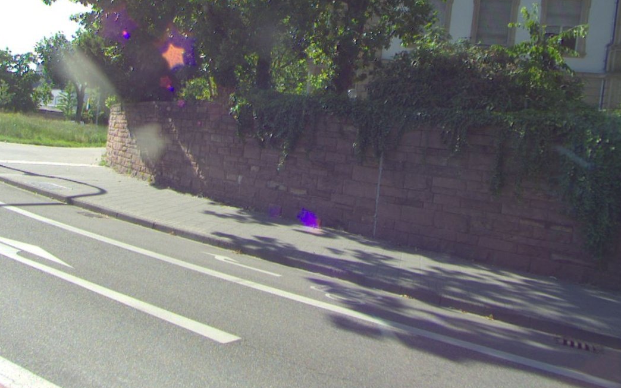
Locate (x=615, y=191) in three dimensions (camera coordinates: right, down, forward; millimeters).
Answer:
(4432, -72, 9540)

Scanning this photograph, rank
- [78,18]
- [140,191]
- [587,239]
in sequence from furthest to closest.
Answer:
[78,18] > [140,191] > [587,239]

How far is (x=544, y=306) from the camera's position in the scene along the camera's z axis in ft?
26.8

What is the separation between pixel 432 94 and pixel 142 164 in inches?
393

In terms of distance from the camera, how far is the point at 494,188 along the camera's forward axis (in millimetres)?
10400

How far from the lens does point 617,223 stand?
9.46 metres

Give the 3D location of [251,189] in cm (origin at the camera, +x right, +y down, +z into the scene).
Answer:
(-139, -10, 1360)

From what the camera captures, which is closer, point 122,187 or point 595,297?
point 595,297

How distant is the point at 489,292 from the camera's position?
849 centimetres

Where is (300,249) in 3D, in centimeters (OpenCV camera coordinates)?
(-19, 86, 968)

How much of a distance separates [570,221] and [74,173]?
1344cm

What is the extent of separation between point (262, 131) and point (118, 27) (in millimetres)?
6839

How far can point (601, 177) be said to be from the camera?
9561 mm

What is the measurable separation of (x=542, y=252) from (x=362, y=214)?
10.3ft

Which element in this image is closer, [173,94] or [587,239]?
[587,239]

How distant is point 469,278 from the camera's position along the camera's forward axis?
9125 millimetres

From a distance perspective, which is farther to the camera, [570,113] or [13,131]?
[13,131]

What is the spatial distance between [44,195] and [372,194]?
23.2ft

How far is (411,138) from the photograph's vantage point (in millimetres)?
11240

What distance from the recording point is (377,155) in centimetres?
1149

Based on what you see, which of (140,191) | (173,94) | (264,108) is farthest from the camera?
(173,94)

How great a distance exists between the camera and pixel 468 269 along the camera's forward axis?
986 cm

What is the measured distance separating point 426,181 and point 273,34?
6347 mm
